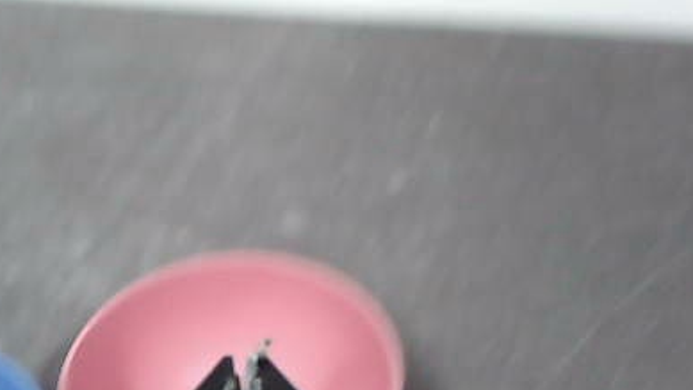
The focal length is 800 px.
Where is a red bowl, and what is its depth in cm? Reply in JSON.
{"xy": [155, 339], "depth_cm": 41.1}
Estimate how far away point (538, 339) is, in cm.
45.2
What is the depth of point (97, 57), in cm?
76.4
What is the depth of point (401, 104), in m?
0.668
